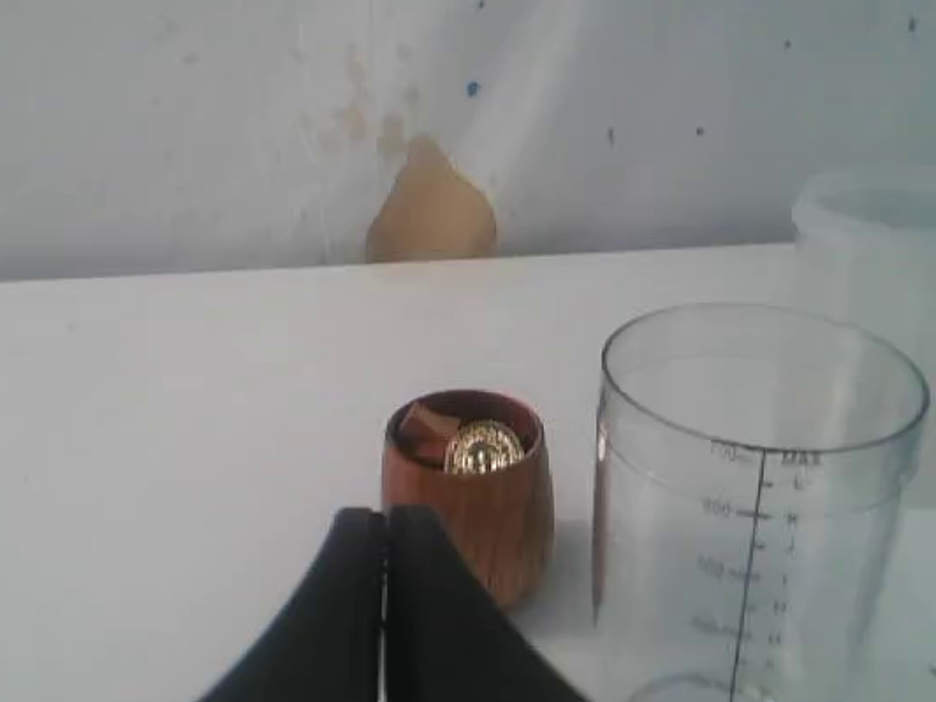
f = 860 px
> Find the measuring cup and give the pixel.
(755, 523)
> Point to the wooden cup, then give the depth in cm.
(465, 497), 34.0 cm
